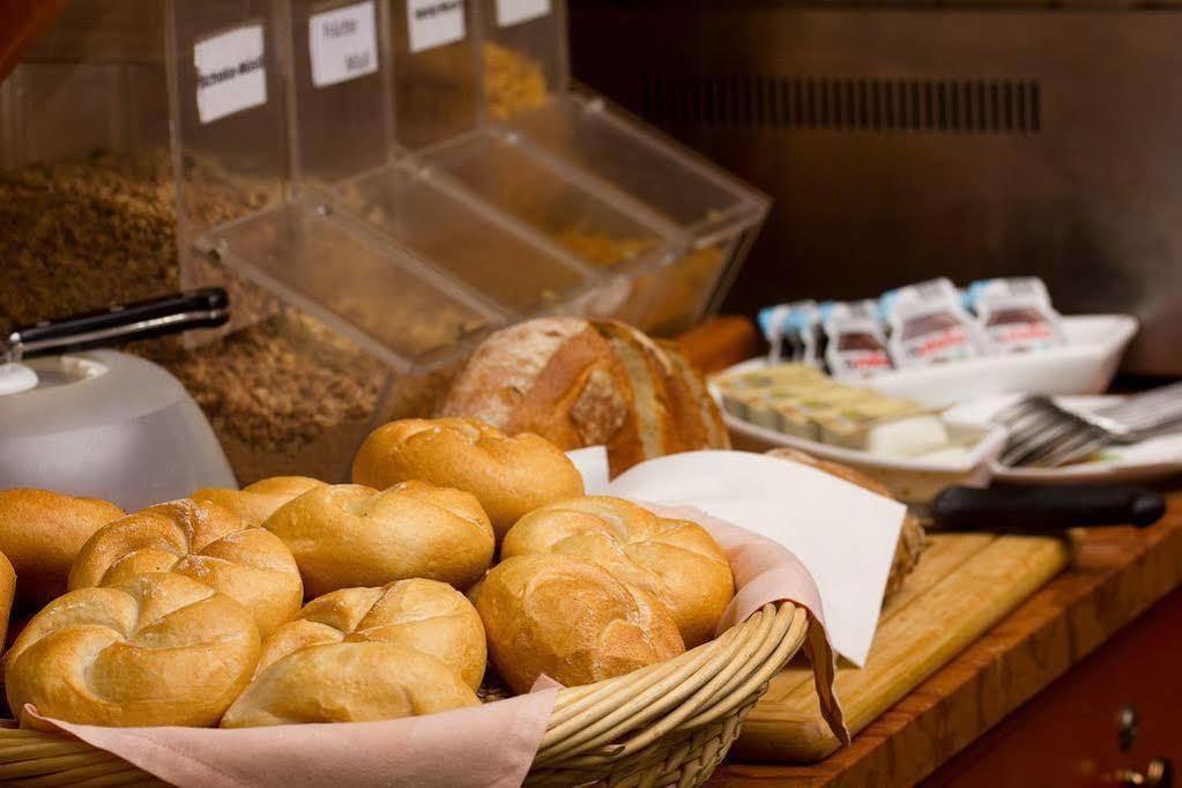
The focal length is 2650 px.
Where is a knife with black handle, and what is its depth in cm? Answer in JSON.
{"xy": [1043, 508], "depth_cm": 146.2}
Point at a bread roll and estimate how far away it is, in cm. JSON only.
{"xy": [349, 685], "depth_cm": 101.8}
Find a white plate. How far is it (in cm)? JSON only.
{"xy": [878, 466], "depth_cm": 151.8}
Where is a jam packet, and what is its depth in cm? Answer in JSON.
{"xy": [1016, 314], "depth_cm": 177.1}
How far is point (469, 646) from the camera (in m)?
1.063
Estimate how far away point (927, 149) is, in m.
1.877
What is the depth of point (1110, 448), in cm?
161.1
